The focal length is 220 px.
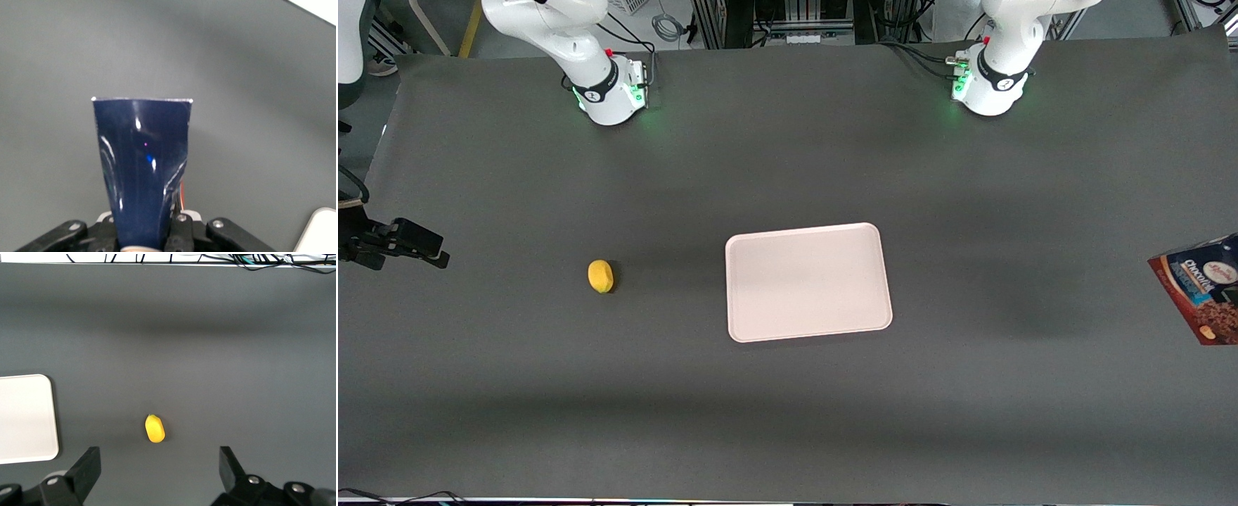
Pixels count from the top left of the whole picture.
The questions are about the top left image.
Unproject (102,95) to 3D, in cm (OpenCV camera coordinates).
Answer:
(-14.1, -6.4, 46.2)

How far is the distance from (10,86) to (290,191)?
0.677 m

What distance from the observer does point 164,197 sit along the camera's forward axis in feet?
0.294

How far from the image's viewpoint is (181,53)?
0.453 metres

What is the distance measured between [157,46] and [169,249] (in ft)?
1.383

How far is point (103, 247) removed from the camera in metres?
0.087

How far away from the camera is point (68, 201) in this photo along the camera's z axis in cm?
49.9

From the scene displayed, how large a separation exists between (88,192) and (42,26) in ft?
1.201

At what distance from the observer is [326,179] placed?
1.719 feet

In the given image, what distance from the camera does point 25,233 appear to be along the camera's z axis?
20.09 inches

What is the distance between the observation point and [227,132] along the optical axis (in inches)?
19.25

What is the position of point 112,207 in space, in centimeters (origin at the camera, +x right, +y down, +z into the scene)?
(-2.3, 3.4, 9.1)

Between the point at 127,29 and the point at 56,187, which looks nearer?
the point at 127,29

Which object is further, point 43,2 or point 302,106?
point 302,106

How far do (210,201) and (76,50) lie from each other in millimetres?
447

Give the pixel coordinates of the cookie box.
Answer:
[142,169]

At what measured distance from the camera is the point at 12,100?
17.81 inches
